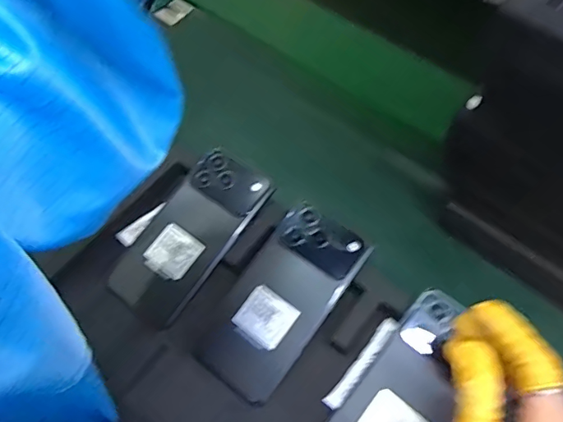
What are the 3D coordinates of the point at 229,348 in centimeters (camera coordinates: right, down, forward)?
(-4.1, 11.0, 38.0)

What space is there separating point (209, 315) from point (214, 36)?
40.9cm

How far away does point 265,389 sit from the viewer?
1.195ft

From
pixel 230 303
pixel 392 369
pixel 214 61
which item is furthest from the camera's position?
pixel 214 61

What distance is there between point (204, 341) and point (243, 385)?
0.154ft

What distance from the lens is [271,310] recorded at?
385 millimetres

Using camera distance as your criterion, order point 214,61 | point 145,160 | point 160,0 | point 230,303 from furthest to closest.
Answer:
point 214,61, point 160,0, point 230,303, point 145,160

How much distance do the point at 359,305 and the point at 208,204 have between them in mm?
158

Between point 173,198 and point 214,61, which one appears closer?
point 173,198

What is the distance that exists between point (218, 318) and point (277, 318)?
4.9 centimetres

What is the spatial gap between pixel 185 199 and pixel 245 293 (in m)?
0.103

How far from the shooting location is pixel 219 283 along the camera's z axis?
402 mm

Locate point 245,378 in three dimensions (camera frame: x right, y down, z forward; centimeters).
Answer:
(-2.8, 13.0, 36.9)

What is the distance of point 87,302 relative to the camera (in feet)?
1.334

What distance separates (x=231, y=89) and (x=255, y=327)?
17.07 inches

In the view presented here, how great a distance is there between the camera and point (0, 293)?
7.04 inches

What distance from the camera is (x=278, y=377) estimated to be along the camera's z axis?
0.367 m

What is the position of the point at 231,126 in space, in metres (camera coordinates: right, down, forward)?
(-0.079, -0.135, 0.755)

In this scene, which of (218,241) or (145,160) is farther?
(218,241)

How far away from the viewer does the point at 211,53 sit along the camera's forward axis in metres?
0.665

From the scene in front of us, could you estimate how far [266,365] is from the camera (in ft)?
1.214

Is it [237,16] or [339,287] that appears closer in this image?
[339,287]

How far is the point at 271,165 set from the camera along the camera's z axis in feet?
2.584
